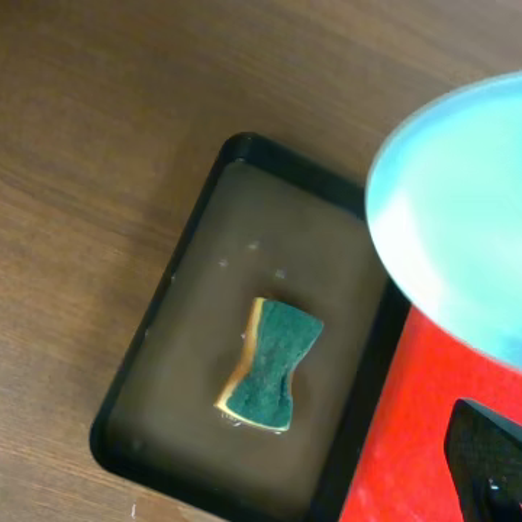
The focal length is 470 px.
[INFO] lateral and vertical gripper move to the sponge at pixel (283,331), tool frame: Right by 2.0 inches; down by 5.4 inches.
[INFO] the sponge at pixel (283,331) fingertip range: 10.9 inches.
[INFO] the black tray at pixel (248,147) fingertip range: 12.8 inches.
